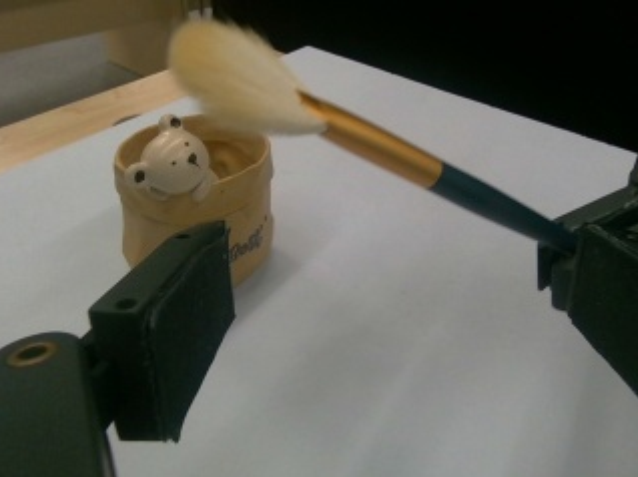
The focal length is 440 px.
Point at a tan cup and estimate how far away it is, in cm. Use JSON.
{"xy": [237, 203], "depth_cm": 21.7}
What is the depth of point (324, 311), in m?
0.252
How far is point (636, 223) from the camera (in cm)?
14.2
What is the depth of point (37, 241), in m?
0.267
